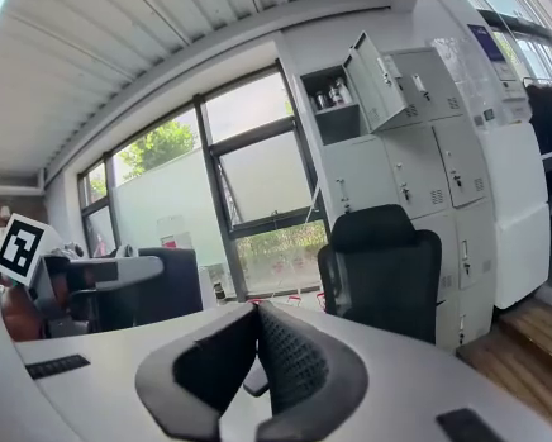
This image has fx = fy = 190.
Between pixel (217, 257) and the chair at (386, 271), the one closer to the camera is the chair at (386, 271).
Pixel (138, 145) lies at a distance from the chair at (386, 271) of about 9.4 feet.
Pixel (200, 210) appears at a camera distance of 6.3 feet.
